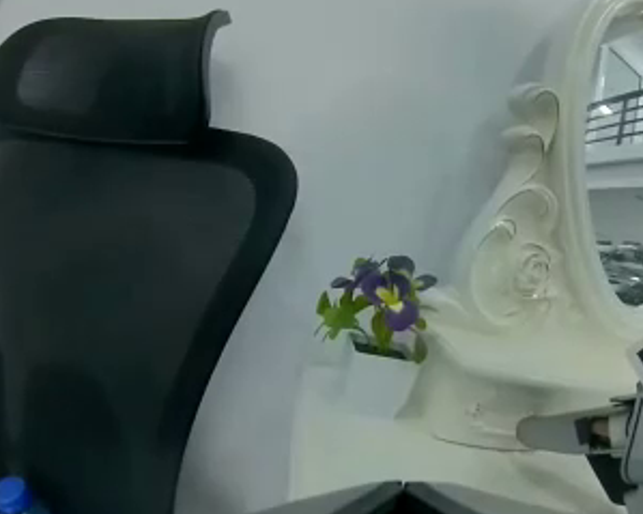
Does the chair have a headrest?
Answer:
Yes, the chair has a headrest.
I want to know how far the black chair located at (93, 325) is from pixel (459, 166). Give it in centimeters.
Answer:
47.6
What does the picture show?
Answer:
It shows a black office chair next to an ornate white dressing table with a mirror and a small potted plant, with gripper parts visible near the edge.
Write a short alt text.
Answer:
A potted plant with purple flowers stands on a white vanity beside a black mesh chair.
